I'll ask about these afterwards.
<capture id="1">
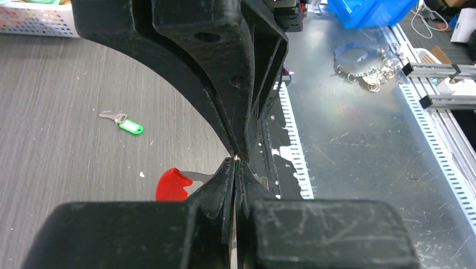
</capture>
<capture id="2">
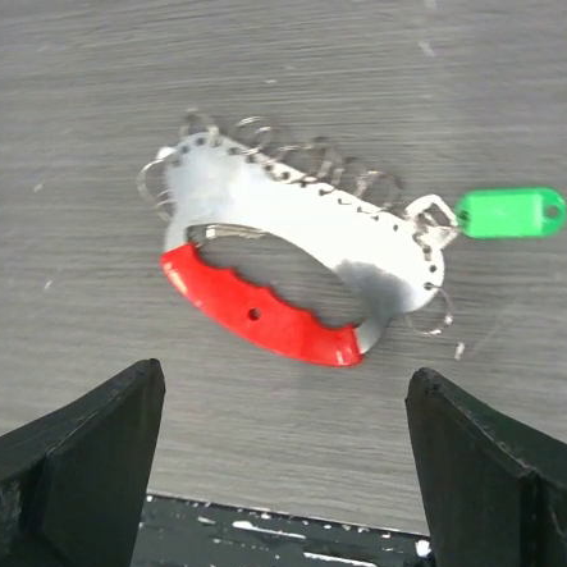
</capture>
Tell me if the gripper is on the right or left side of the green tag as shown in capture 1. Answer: right
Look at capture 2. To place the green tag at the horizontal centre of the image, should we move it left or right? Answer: left
